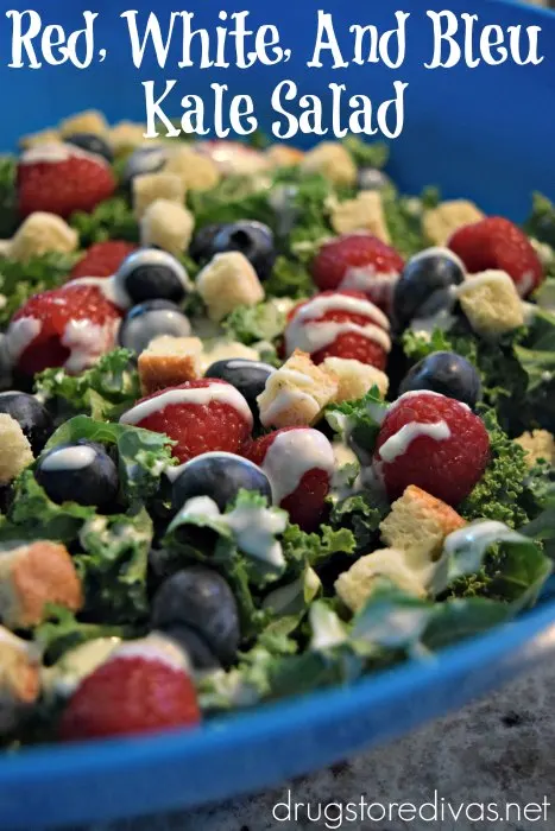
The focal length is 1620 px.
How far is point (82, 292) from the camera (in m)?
0.318
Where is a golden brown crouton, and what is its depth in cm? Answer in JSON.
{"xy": [420, 525], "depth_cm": 25.9}
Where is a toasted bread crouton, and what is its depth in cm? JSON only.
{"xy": [371, 575], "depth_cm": 25.1}
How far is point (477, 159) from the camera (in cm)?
38.3
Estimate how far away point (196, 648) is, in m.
0.237
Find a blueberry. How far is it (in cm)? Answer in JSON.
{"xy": [218, 480], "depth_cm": 25.4}
